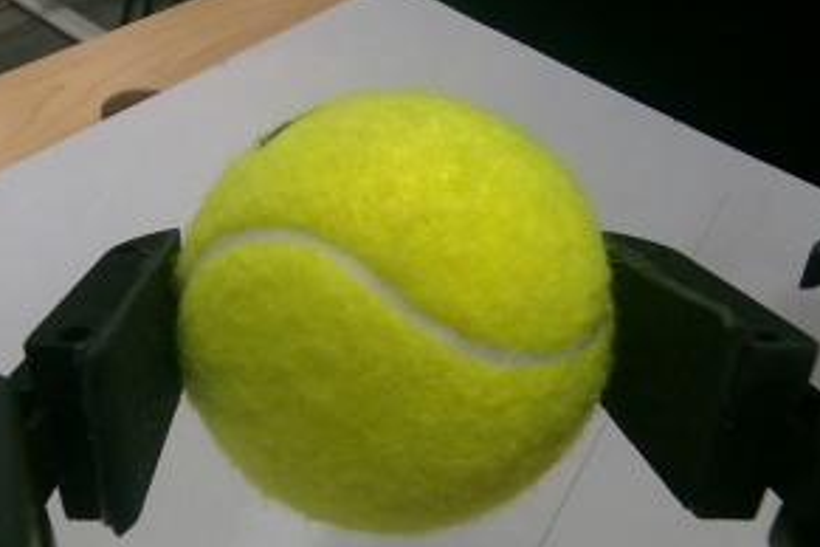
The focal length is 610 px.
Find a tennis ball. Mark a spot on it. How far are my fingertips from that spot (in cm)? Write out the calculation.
Where the fingertips would meet: pixel (373, 300), depth ≈ 10.8 cm
Tennis ball: pixel (393, 331), depth ≈ 7.9 cm
Ahead = object depth - fingertip depth = 7.9 - 10.8 = -2.9 cm
Right of the fingertips ≈ 0.1 cm
Down from the fingertips ≈ 0.5 cm
Distance = √(ahead² + right² + down²) = √((-2.9)² + 0.1² + 0.5²) = 2.9 cm
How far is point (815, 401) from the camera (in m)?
0.079
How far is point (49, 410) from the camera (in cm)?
7.7
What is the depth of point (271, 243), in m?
0.083
